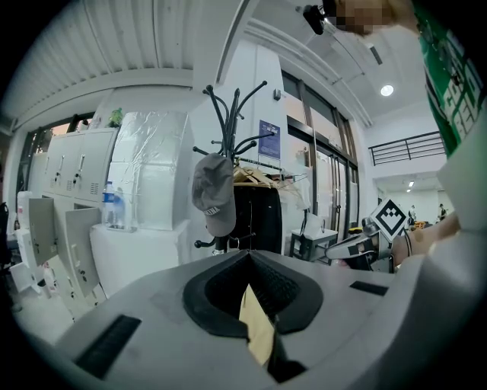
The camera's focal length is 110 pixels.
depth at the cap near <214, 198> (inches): 13
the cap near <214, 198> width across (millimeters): 124
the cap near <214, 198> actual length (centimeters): 27
